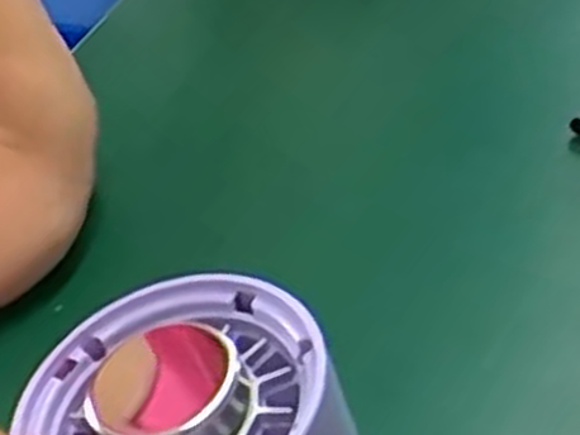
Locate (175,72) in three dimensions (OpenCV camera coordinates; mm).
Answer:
(-134, -170, 1138)

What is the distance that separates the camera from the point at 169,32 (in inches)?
43.72

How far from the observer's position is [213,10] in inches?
39.75

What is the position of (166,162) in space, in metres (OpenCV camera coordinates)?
(-0.157, -0.070, 1.242)

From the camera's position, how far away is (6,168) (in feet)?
1.03

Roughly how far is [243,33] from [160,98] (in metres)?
0.22

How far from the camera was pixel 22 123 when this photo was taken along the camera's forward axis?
0.31 metres

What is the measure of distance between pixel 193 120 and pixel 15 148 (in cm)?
86.7

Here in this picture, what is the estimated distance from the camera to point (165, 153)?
4.042ft

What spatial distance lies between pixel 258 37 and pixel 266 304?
2.628ft

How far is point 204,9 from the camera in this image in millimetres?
1027

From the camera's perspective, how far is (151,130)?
1.22 m

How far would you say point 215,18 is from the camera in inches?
40.07

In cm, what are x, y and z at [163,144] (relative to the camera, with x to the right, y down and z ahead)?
(-15.9, -9.2, 123.3)

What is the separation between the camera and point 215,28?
1033 millimetres

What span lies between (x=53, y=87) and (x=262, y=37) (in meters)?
0.69
